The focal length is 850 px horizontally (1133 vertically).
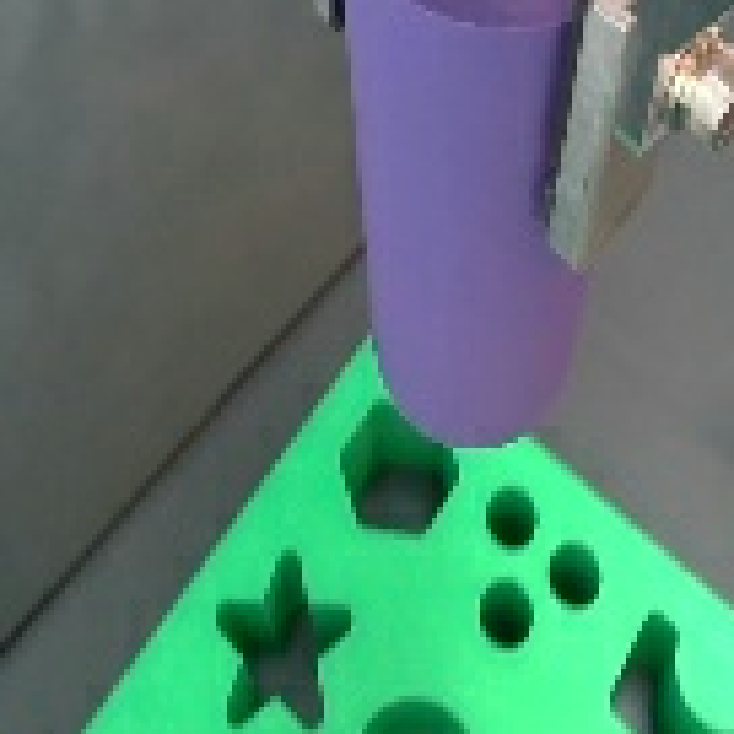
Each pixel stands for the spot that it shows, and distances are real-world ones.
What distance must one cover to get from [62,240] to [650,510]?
299 millimetres

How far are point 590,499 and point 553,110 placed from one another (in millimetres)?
258

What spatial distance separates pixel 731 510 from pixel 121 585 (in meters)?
0.297

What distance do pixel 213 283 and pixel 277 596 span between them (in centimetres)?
13.2

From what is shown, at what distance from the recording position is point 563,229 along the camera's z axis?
0.445 feet

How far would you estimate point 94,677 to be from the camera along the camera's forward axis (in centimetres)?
40.2

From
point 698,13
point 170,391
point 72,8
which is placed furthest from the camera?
point 170,391

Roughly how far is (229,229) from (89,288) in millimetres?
74

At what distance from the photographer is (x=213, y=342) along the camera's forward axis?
444 millimetres

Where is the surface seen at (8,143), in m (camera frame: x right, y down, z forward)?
(-0.163, -0.077, 0.388)

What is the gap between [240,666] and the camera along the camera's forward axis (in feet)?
1.144

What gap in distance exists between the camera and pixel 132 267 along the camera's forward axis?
1.379 ft

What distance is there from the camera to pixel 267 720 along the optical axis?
33.9cm

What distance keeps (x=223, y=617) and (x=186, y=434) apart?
0.097 meters

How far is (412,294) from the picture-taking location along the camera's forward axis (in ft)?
0.552

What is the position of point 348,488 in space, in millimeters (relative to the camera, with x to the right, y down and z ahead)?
(-8, 42, 402)

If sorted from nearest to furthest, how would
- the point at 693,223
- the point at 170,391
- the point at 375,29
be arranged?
1. the point at 375,29
2. the point at 170,391
3. the point at 693,223

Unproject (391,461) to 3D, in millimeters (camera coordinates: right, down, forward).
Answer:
(13, 35, 429)

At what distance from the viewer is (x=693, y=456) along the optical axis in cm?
42.4

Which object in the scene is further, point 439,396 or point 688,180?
point 688,180

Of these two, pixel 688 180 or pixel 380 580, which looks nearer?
pixel 380 580

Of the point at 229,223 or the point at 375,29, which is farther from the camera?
the point at 229,223

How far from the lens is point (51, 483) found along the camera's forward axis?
0.410 metres
